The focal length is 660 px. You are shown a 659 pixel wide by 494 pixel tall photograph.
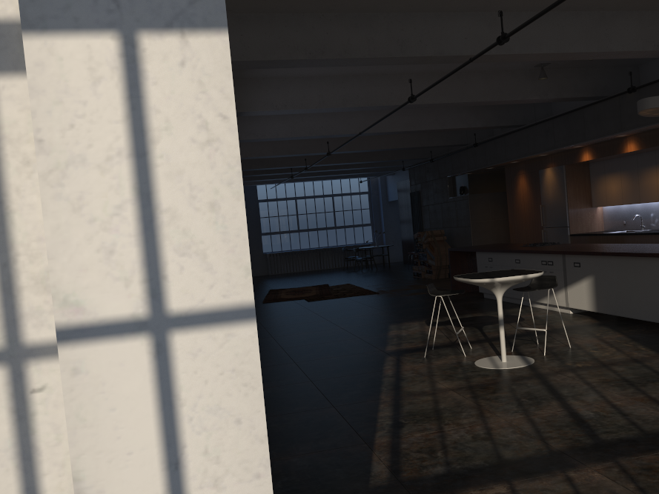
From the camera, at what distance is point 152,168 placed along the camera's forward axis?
1.39m

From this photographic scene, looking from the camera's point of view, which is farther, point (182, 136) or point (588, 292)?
point (588, 292)

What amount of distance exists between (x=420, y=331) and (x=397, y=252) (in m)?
17.6

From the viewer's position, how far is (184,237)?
1402 mm

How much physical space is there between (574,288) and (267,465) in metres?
8.74

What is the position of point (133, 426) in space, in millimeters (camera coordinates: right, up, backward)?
(-410, -377, -1382)

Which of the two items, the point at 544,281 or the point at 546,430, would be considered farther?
the point at 544,281

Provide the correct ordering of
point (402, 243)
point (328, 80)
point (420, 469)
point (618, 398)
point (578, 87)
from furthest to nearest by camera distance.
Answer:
point (402, 243) → point (578, 87) → point (328, 80) → point (618, 398) → point (420, 469)

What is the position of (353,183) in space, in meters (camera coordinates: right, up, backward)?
(1.01, 2.62, -27.01)

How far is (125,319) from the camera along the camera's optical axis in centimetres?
138

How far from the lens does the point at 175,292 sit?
1398 mm

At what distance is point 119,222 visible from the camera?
1.37 metres

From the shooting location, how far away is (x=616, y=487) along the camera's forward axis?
3.56 meters

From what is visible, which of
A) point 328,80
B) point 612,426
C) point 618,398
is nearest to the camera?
point 612,426

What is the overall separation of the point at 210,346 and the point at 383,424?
13.0 feet

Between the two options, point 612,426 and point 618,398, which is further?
point 618,398

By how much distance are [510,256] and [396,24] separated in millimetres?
5145

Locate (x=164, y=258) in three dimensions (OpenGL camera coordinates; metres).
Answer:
(-0.35, -0.02, -1.39)

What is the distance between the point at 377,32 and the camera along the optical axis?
7.47m

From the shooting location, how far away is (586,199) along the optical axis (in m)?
13.1

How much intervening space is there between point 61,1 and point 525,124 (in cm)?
1390

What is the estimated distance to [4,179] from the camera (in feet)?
4.77

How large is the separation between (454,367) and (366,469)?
2.85m
